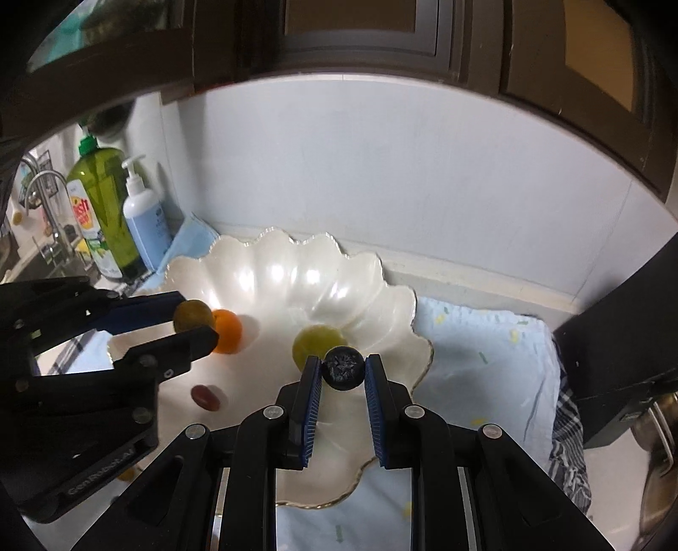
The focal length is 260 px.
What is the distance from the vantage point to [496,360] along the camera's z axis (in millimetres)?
237

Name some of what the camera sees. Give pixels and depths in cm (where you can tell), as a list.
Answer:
- dark red fruit [206, 396]: 19.3 cm
- small dark fruit [343, 367]: 11.8 cm
- blue cloth [474, 339]: 25.9 cm
- orange fruit [227, 325]: 23.0 cm
- green dish-soap bottle [102, 212]
- yellow-green fruit [316, 339]: 21.0 cm

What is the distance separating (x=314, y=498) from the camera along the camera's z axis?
0.111 meters

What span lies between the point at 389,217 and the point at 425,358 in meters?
0.158

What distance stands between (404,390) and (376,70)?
13.26 inches

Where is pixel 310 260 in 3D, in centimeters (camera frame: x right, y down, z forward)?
(-3.6, -3.5, 29.2)

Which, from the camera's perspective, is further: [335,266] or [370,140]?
[335,266]

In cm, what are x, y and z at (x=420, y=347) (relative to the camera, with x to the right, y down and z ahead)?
(6.0, 4.3, 19.0)

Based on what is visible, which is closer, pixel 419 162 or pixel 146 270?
pixel 419 162

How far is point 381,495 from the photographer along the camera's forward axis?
15.6 centimetres

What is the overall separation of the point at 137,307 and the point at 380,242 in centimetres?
25.0

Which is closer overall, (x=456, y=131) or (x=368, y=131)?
(x=456, y=131)

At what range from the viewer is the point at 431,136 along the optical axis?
7.84 inches

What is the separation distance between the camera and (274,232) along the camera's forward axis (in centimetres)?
29.5

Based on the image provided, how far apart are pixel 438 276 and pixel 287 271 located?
0.573 feet

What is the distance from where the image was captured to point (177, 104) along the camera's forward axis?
8.41 inches

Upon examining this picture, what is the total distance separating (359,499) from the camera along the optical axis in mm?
154

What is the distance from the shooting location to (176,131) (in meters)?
0.241
